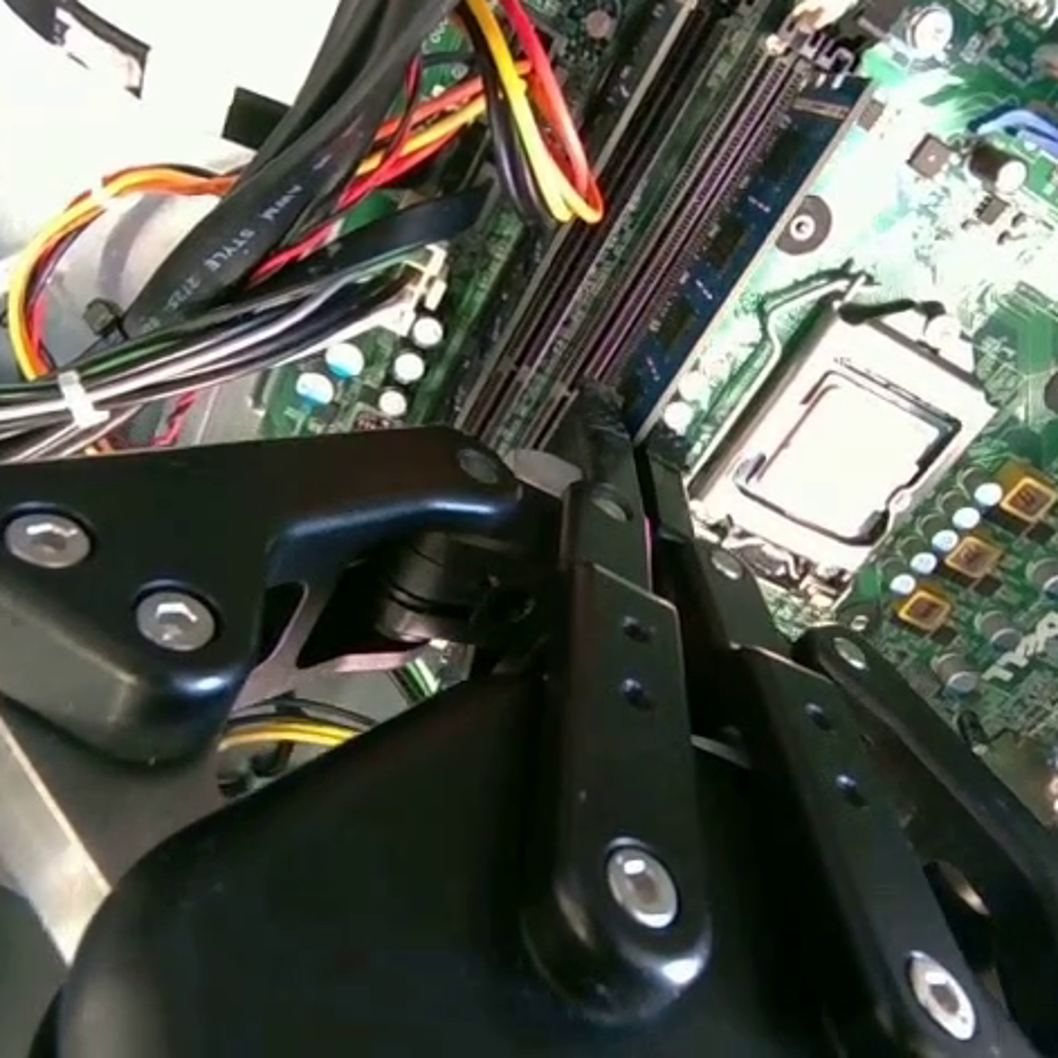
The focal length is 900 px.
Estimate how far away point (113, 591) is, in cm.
7.1
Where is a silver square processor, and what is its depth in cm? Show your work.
Pixel: (861, 416)
Edge pixels: (765, 541), (923, 340)
Apparent size = √((923 − 765)² + (541 − 340)²) = 256 px
True size ≈ 5.6 cm
Depth = focal length × true size / apparent size = 900 × 5.6 / 256 = 19.7 cm
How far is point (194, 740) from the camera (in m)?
0.070
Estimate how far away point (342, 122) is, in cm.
10.3
